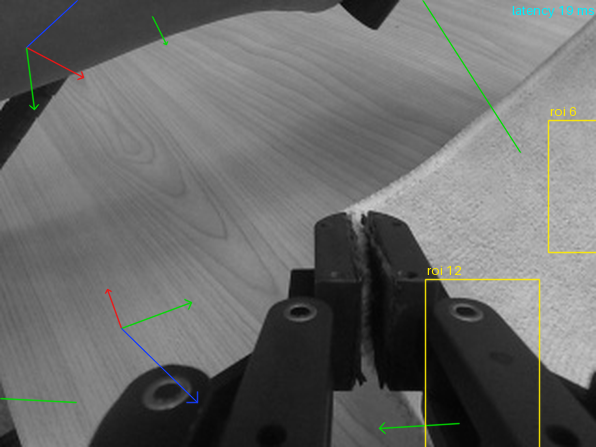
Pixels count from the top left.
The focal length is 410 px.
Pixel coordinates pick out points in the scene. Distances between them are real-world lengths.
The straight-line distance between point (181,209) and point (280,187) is 5 centimeters.
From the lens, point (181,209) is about 21 centimeters away.
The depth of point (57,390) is 15 centimeters.
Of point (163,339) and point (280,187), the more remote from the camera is point (280,187).
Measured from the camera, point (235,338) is 16 centimeters away.
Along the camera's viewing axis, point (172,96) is 28 centimeters out.
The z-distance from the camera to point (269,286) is 17 centimeters.
